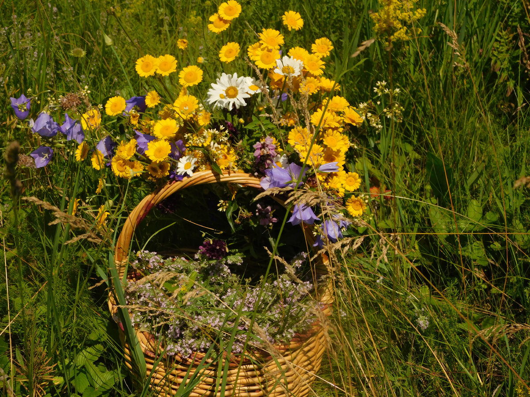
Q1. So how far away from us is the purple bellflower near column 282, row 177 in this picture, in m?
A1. approximately 0.646 m

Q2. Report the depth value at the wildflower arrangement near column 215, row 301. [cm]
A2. approximately 69.8 cm

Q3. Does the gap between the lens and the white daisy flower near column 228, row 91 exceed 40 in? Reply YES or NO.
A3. NO

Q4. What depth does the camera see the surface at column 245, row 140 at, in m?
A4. approximately 0.713 m

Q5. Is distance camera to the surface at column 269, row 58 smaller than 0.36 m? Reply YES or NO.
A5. NO

